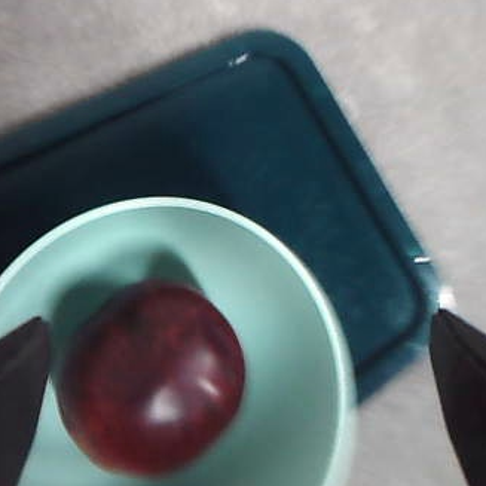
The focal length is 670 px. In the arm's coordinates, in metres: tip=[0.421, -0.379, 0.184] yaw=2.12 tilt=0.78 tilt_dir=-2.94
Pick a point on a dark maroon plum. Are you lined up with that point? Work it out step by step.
Dark maroon plum: at (152, 376)
Spot straight below the gripper: (146, 372)
Gap right in the picture ≈ 0.002 m
Gap up in the picture ≈ -0.001 m
Picture right, in the arm's axes = (cos(yaw), sin(yaw)) = (cos(2.12), sin(2.12)) = (-0.522, 0.853)
Picture up, in the arm's axes = (-sin(yaw), cos(yaw)) = (-0.853, -0.522)
Move = gap right × picture right + gap up × picture up = 0.002 × (-0.522, 0.853) + (-0.001) × (-0.853, -0.522) = (0.000, 0.002) m
New position = tip + move = (0.421, -0.379) + (0.000, 0.002) = (0.421, -0.377) m
Distance to move = √(0.000² + 0.002²) = 0.002 m
Lined up (within 0.02 m)? 0.002 < 0.02, so yes
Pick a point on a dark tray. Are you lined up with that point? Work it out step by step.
Dark tray: at (275, 138)
Spot straight below the gripper: (146, 372)
Gap right in the picture ≈ 0.061 m
Gap up in the picture ≈ 0.104 m
Picture right, in the arm's axes = (cos(yaw), sin(yaw)) = (cos(2.12), sin(2.12)) = (-0.522, 0.853)
Picture up, in the arm's axes = (-sin(yaw), cos(yaw)) = (-0.853, -0.522)
Move = gap right × picture right + gap up × picture up = 0.061 × (-0.522, 0.853) + 0.104 × (-0.853, -0.522) = (-0.121, -0.002) m
New position = tip + move = (0.421, -0.379) + (-0.121, -0.002) = (0.300, -0.381) m
Distance to move = √((-0.121)² + (-0.002)²) = 0.121 m
Lined up (within 0.02 m)? 0.121 ≥ 0.02, so no
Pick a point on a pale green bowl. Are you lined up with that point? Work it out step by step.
Pale green bowl: at (308, 303)
Spot straight below the gripper: (146, 372)
Gap right in the picture ≈ 0.052 m
Gap up in the picture ≈ 0.022 m
Picture right, in the arm's axes = (cos(yaw), sin(yaw)) = (cos(2.12), sin(2.12)) = (-0.522, 0.853)
Picture up, in the arm's axes = (-sin(yaw), cos(yaw)) = (-0.853, -0.522)
Move = gap right × picture right + gap up × picture up = 0.052 × (-0.522, 0.853) + 0.022 × (-0.853, -0.522) = (-0.046, 0.033) m
New position = tip + move = (0.421, -0.379) + (-0.046, 0.033) = (0.375, -0.346) m
Distance to move = √((-0.046)² + 0.033²) = 0.057 m
Lined up (within 0.02 m)? 0.057 ≥ 0.02, so no
